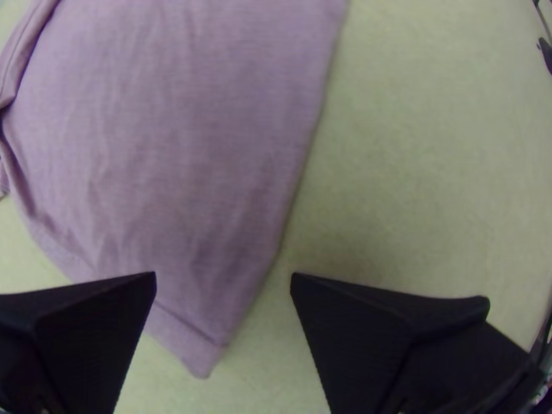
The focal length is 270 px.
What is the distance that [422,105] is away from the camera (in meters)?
0.121

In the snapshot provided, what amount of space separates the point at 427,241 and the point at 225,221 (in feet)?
0.345

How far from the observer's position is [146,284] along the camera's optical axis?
0.093m

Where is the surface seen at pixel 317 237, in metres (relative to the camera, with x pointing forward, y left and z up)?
(0.125, -0.020, -0.014)

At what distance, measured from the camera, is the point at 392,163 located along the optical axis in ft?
0.401

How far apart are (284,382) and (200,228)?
9.9cm

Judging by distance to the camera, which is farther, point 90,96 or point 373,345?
point 90,96

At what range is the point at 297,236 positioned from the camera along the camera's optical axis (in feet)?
0.411

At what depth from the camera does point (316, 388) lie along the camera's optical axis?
12.6 cm

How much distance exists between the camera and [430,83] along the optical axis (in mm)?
120

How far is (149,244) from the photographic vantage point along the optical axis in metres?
0.129

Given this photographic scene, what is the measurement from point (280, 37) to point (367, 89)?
0.176 ft

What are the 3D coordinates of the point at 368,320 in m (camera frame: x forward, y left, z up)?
(0.063, -0.026, -0.029)

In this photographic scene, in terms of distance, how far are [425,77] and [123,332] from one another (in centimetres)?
18.7

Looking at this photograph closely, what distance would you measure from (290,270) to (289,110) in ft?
0.253

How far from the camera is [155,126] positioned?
0.420 feet

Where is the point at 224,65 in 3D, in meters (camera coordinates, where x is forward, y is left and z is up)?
(0.126, 0.025, 0.076)

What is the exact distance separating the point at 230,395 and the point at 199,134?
0.152 metres

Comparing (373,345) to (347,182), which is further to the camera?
(347,182)

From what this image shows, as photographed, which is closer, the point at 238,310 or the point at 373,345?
the point at 373,345

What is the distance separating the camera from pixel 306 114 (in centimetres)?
12.4
